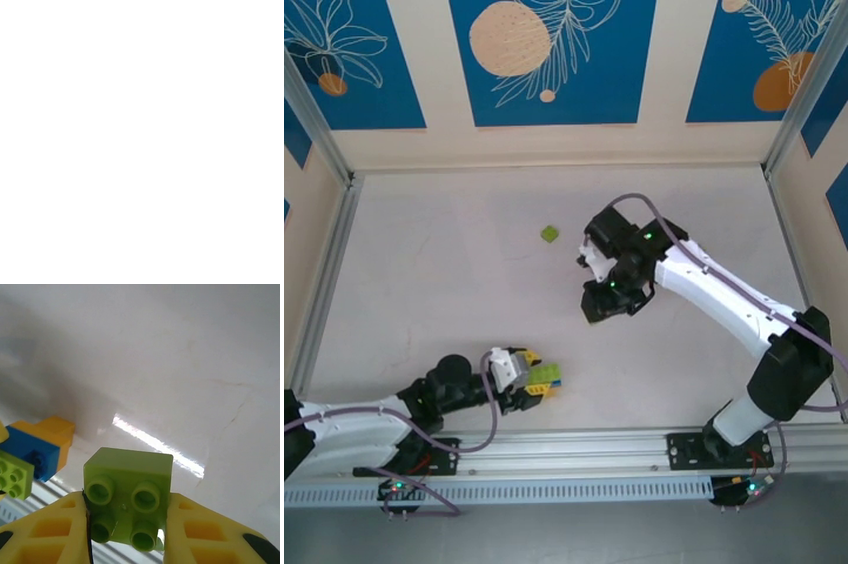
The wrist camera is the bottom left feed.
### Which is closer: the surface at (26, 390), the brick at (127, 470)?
That would be the brick at (127, 470).

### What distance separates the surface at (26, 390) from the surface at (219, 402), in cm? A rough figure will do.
Close to 22 cm.

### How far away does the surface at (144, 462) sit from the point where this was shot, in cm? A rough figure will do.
Around 9 cm.

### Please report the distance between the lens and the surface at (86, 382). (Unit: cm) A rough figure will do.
Its depth is about 25 cm.

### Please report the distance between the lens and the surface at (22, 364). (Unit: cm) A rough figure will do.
Estimated at 27 cm.

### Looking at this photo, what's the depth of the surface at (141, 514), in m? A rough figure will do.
Approximately 0.08 m.

